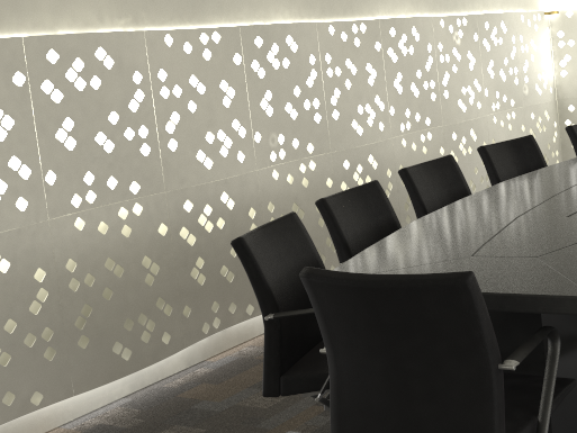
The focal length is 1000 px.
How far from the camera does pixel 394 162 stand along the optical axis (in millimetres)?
5465

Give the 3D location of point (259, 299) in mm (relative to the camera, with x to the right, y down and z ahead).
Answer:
(-78, 223, 2705)

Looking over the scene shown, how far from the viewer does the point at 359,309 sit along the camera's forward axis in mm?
2105

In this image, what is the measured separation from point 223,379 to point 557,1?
4.58 m

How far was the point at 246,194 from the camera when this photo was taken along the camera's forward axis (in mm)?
4448

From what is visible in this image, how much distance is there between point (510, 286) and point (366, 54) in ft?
10.6

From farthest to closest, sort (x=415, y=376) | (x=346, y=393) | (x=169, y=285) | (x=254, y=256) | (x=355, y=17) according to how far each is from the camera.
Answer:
(x=355, y=17)
(x=169, y=285)
(x=254, y=256)
(x=346, y=393)
(x=415, y=376)

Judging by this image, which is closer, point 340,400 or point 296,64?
point 340,400

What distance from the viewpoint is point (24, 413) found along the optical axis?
353cm

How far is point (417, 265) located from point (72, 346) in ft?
5.34

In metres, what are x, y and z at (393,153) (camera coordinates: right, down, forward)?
(0.58, -0.35, 5.45)

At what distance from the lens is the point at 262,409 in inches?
142

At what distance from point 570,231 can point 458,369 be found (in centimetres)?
87

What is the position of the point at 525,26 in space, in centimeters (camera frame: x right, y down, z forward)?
(167, -134, 692)

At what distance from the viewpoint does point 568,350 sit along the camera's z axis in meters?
2.50

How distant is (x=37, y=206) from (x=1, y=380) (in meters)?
0.61

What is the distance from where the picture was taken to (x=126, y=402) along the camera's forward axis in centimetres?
388

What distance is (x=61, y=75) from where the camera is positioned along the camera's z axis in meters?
3.62

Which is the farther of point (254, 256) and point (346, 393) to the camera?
point (254, 256)

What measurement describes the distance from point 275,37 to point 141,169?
3.44 feet

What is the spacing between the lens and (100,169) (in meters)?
3.80

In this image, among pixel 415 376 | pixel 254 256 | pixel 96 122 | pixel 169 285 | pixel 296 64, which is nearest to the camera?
pixel 415 376
